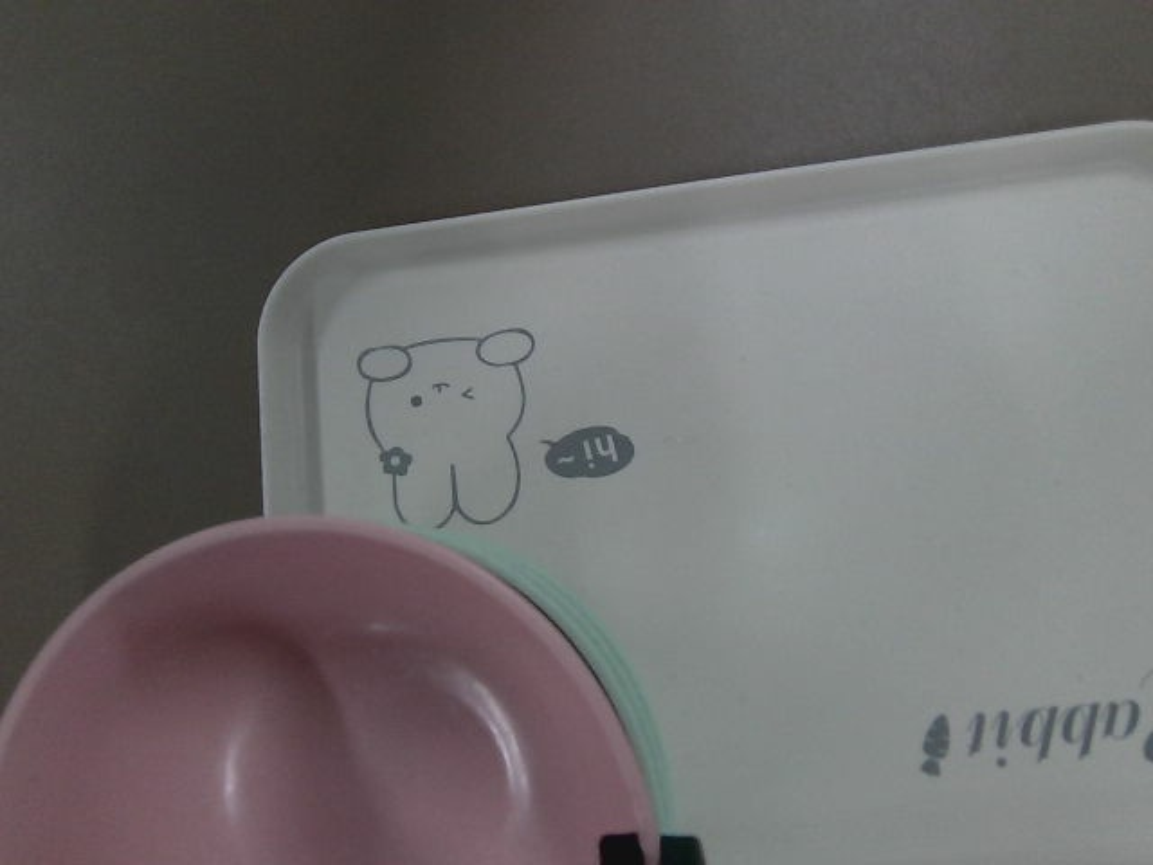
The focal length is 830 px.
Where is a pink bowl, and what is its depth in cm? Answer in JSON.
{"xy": [307, 719], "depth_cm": 22.1}
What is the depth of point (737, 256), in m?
0.267
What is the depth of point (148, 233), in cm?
29.8
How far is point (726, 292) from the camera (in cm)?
26.6
